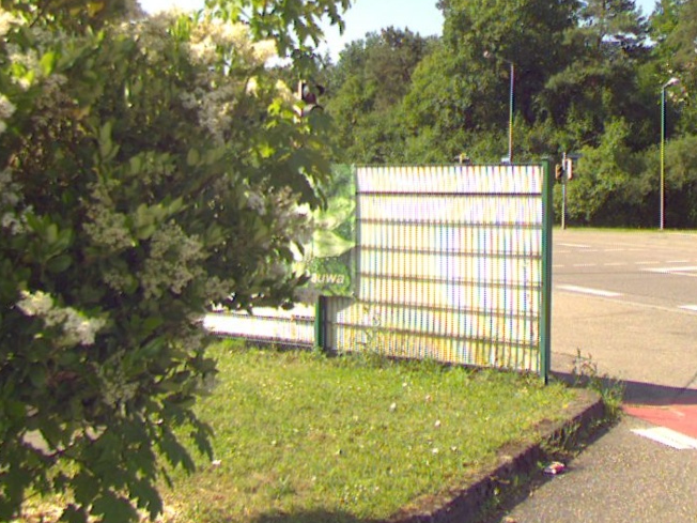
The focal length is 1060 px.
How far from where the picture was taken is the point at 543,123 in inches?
2326

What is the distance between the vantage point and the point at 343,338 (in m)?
8.37

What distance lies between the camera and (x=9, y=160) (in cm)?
262

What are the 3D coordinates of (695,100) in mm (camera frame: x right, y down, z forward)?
(20190, -9032, 61331)

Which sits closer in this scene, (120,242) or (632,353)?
(120,242)

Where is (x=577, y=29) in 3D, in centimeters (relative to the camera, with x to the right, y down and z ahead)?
(1340, -1306, 6122)

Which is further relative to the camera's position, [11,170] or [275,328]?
[275,328]

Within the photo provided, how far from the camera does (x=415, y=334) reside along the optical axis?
805 centimetres

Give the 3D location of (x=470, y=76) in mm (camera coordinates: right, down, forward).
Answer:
(7368, -10650, 63053)

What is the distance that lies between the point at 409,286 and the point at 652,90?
203ft

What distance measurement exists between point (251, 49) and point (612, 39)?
62532mm

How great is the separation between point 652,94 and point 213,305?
61437 mm

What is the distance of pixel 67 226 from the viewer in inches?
99.0

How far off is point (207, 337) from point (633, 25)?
185ft

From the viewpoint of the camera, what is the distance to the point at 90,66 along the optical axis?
269 centimetres

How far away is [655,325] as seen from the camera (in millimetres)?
10989

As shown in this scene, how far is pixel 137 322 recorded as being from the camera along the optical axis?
9522mm

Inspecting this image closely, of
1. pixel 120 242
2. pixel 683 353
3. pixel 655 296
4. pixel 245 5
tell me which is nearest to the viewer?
pixel 120 242

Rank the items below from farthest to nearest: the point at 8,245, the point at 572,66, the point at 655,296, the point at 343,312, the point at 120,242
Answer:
the point at 572,66 > the point at 655,296 > the point at 343,312 > the point at 120,242 > the point at 8,245

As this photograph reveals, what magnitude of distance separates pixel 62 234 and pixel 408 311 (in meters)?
5.70

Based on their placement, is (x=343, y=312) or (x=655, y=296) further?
(x=655, y=296)

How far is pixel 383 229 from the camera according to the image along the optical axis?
26.7 feet

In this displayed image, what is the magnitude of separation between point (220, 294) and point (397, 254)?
1804 mm
